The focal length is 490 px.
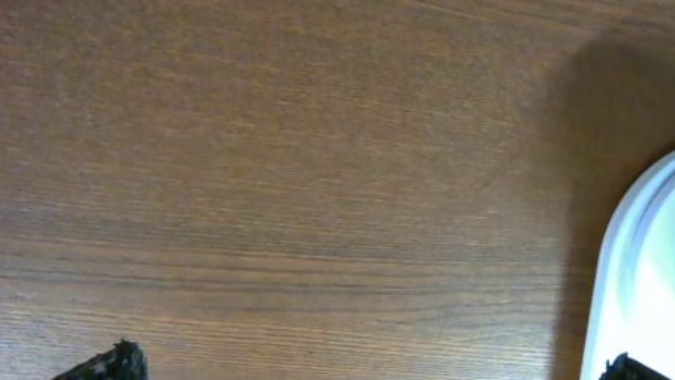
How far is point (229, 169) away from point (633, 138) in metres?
0.227

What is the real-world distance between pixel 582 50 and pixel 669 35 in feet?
0.183

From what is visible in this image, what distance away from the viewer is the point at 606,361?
0.822 feet

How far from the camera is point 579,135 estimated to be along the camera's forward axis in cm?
26.5

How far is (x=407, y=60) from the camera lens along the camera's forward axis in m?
0.256

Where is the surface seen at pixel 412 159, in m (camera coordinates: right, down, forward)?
(0.040, -0.016, 0.259)

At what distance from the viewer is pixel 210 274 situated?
0.256 meters

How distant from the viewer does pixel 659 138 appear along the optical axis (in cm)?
26.9

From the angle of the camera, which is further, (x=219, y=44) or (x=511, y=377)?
(x=511, y=377)

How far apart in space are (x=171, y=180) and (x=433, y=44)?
15.2 cm

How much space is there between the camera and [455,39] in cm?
25.7

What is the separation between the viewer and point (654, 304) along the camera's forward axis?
0.235 metres

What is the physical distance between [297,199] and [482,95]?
0.115 m

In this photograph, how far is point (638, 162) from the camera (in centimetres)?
26.8

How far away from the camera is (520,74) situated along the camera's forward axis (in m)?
0.261

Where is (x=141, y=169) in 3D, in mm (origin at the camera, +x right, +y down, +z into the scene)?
(-96, -10, 251)

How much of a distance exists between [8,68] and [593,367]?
0.335 m

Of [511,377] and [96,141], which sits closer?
[96,141]

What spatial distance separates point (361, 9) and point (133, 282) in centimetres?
18.1

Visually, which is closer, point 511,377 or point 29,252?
point 29,252

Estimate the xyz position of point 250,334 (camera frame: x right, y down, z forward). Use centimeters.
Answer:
(-4.5, 7.6, 25.9)
